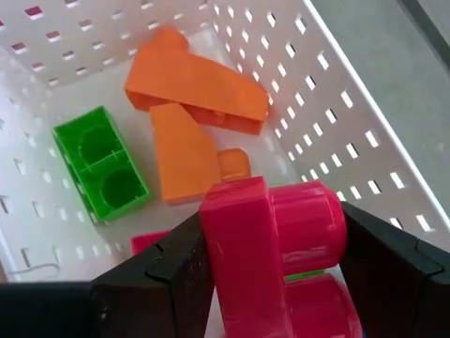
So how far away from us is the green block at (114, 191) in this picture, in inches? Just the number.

7.5

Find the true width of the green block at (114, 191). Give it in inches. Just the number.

1.4

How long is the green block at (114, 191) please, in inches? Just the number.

2.6

